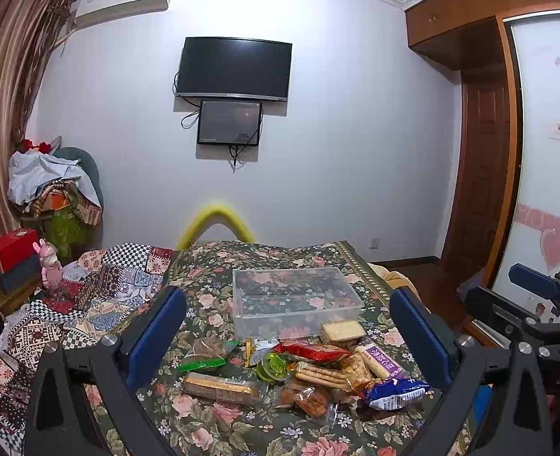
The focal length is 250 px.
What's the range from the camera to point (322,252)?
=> Depth: 87.3 cm.
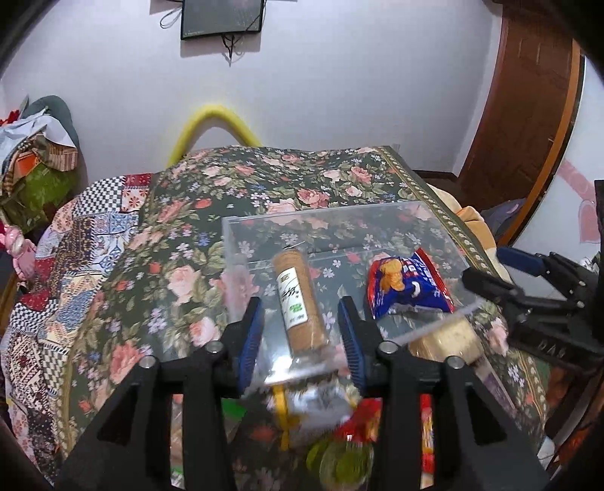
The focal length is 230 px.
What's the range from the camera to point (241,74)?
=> Depth: 94.0 cm.
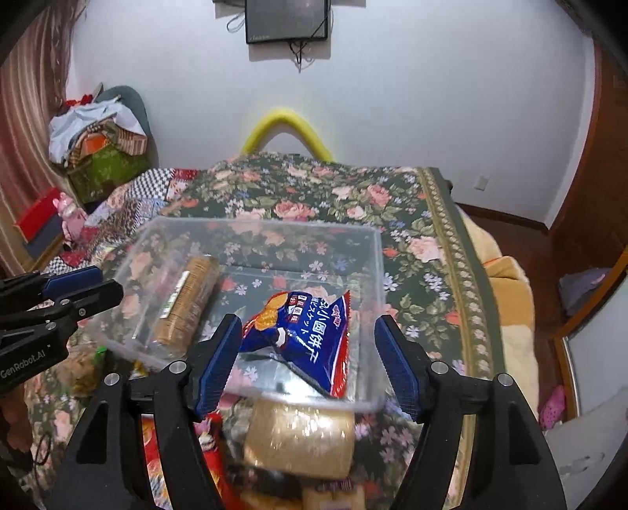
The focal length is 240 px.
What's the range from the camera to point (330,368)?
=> Depth: 16.6 cm.
